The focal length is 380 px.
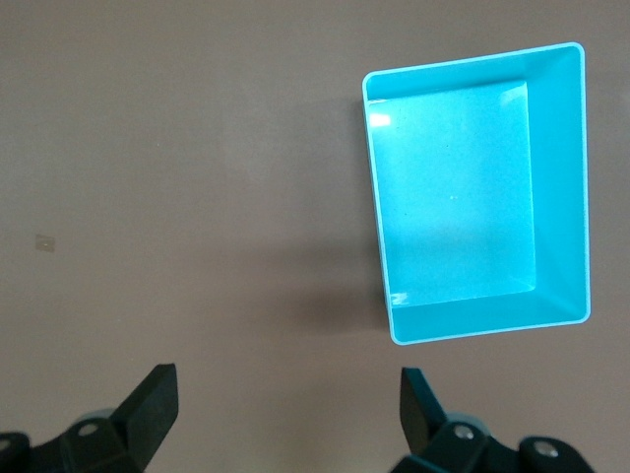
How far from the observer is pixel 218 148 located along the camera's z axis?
1.740ft

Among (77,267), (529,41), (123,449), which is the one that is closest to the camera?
(123,449)

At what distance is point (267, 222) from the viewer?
21.47 inches

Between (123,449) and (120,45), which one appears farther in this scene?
(120,45)

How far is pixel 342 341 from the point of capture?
0.571m

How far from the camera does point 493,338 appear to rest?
22.24 inches

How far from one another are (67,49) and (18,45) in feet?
0.217

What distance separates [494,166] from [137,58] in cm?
51.1

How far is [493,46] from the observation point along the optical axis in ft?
1.643

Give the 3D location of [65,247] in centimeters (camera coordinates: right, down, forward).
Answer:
(-37.2, 1.4, 55.8)

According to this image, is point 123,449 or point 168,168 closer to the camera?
point 123,449

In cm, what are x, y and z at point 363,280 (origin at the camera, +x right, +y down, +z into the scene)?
(6.7, 6.1, 55.5)

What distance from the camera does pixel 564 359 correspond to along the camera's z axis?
22.33 inches

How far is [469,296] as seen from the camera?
0.557m

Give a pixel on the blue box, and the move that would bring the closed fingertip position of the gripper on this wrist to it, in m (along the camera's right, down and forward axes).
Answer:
(476, 193), offset (0.234, -0.122, 0.368)

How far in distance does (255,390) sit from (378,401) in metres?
0.191

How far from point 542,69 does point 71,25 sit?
2.014 feet

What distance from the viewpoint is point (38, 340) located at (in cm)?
58.3
